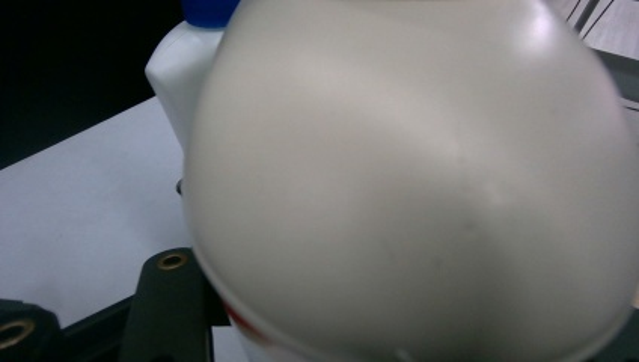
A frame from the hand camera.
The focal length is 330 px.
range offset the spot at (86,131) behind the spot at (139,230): 10.7cm
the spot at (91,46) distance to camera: 70.4cm
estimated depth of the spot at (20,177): 38.8cm
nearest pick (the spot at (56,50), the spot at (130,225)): The spot at (130,225)
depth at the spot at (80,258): 31.7cm
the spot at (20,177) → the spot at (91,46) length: 44.8cm
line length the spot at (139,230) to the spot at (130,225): 1.3cm
